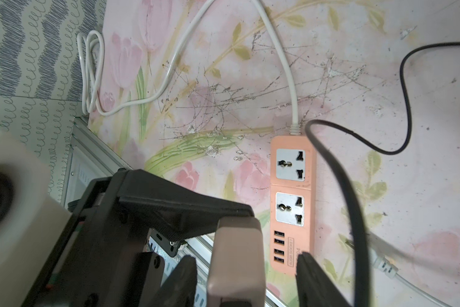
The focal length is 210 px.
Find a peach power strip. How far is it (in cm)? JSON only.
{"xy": [293, 161], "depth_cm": 23.9}
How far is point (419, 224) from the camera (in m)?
0.21
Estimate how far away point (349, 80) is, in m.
0.23
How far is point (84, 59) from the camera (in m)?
0.45
